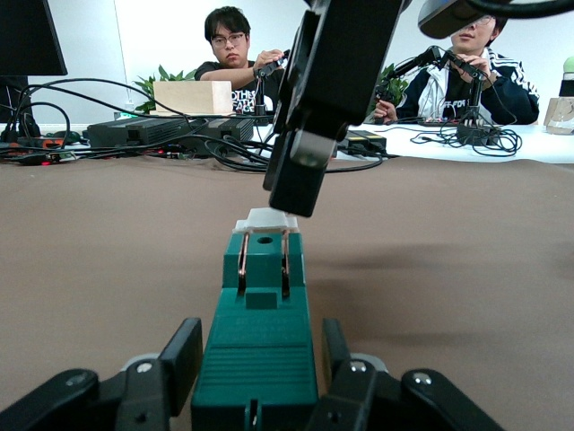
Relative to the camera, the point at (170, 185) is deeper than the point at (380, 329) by eleven inches.
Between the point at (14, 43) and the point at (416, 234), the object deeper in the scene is the point at (14, 43).
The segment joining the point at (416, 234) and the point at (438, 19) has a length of seven inches.
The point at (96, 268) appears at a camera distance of ten inches.
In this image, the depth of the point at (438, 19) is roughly nine inches.
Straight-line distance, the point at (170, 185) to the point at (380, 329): fourteen inches.
